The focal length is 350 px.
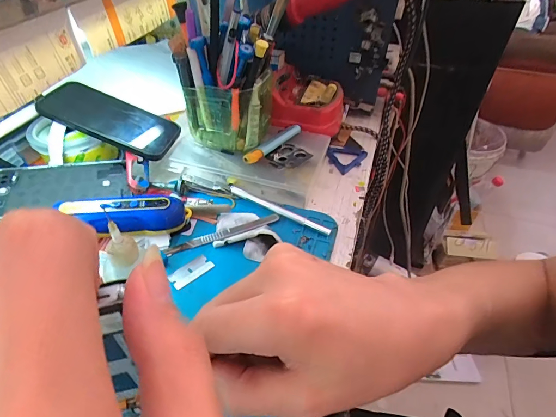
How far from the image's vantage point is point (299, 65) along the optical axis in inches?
19.41

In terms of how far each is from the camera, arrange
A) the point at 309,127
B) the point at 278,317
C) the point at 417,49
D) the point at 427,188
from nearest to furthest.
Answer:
1. the point at 278,317
2. the point at 309,127
3. the point at 417,49
4. the point at 427,188

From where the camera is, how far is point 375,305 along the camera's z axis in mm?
184

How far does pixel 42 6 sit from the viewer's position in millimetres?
239

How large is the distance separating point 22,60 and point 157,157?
158 millimetres

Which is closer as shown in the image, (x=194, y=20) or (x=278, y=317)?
(x=278, y=317)

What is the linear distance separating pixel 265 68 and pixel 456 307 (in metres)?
0.279

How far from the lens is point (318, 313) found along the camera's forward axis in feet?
0.515

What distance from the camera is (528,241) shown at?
5.505ft

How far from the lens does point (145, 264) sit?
0.110 meters

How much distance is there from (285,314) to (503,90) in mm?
2006

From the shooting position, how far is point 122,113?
0.396 m

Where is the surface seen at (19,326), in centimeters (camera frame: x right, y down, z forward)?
(-4.8, 2.2, 6.3)

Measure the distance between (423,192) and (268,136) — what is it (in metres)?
0.671

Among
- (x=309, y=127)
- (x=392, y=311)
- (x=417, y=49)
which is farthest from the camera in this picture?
(x=417, y=49)

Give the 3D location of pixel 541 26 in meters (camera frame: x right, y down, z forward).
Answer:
(1.542, -1.073, 2.194)

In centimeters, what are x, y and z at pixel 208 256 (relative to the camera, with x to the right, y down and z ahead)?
(-6.5, 4.5, 32.4)

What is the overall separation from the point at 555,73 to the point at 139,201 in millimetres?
2211

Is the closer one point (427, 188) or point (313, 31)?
point (313, 31)

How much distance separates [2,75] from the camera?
0.725 ft

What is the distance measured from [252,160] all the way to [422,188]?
0.723 meters

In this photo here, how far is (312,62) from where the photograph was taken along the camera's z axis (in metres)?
0.492
